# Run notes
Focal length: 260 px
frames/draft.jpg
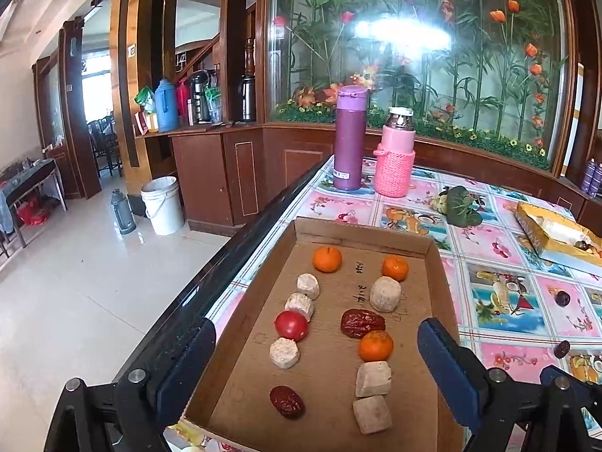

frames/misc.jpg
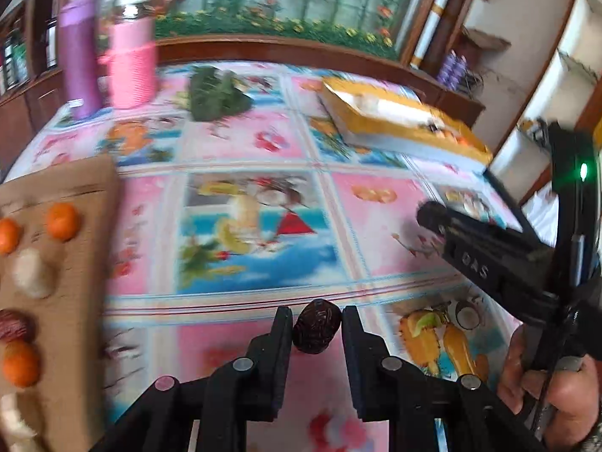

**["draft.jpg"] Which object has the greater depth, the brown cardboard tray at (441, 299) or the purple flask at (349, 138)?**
the purple flask

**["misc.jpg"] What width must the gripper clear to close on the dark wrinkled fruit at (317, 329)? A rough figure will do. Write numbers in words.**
twenty millimetres

